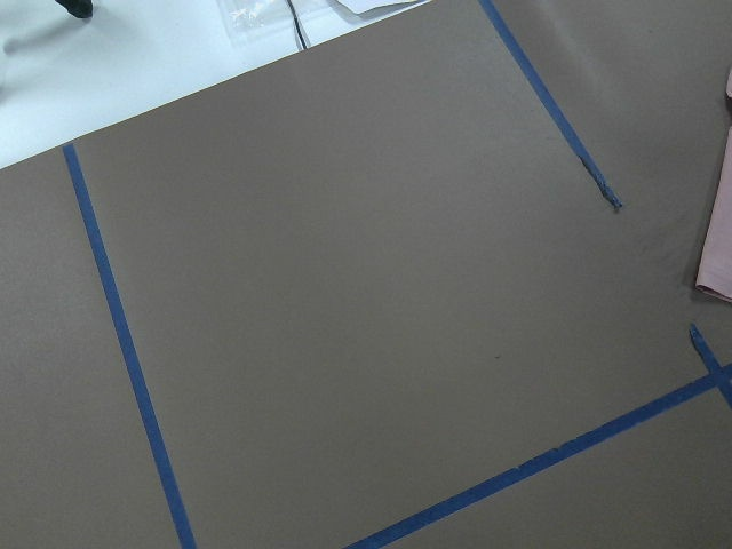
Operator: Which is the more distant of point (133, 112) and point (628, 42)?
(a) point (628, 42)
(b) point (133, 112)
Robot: (b)
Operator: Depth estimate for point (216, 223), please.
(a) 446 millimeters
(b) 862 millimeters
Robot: (a)
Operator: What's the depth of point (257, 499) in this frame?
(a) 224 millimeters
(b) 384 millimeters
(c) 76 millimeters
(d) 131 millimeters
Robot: (b)
